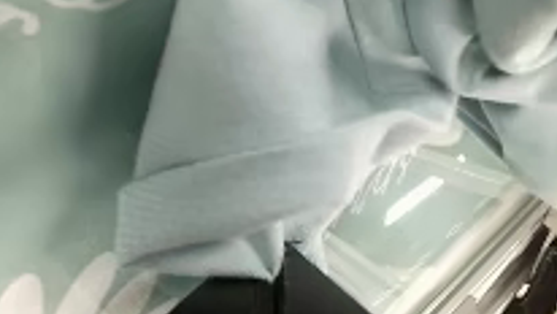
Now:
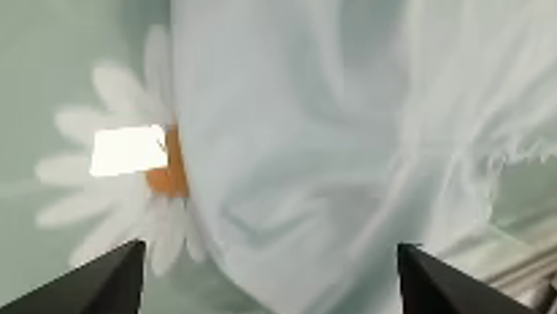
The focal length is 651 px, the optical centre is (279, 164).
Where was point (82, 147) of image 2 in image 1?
out of view
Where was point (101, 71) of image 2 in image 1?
out of view
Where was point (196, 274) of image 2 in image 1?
out of view
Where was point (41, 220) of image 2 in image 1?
out of view
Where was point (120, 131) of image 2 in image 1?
out of view
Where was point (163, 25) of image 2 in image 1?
out of view
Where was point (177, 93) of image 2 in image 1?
out of view
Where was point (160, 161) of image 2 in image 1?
out of view
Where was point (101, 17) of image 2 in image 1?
out of view
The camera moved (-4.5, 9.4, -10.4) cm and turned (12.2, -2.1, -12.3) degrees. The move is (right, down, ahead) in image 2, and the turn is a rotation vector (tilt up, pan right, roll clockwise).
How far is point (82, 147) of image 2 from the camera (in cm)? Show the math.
In image 1: out of view, so can't triangulate
Estimated depth ≈ 23.0 cm
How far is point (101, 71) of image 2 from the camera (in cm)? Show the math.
In image 1: out of view, so can't triangulate
Estimated depth ≈ 22.0 cm
